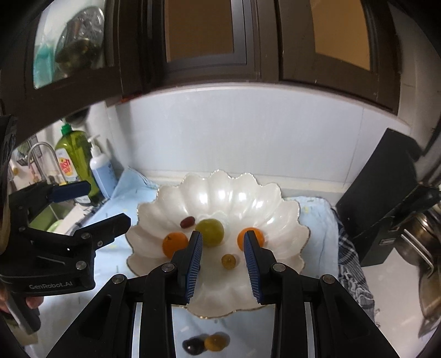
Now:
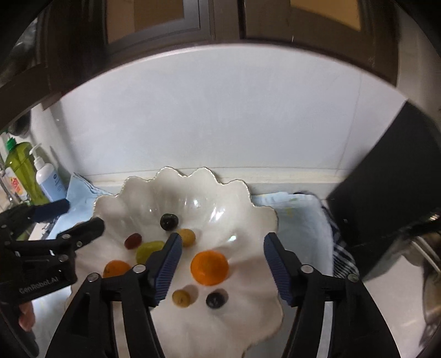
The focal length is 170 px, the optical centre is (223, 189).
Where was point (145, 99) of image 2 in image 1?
[211, 117]
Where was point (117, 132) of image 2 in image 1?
[181, 138]
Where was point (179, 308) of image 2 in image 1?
[227, 269]
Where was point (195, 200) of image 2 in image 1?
[240, 195]
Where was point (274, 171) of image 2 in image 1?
[297, 180]
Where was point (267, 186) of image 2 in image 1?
[293, 191]
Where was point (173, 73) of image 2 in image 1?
[234, 103]
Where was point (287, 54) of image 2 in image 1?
[311, 97]
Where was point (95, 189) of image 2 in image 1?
[149, 182]
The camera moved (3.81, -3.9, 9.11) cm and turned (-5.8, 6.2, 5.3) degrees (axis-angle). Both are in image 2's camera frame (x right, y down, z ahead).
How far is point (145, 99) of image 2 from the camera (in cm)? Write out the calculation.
Same point in image 1: (211, 117)
Lens distortion: too large to triangulate
Depth ≈ 19.2 cm
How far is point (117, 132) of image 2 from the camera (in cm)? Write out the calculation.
Same point in image 1: (181, 138)
Lens distortion: too large to triangulate
Depth ≈ 22.5 cm
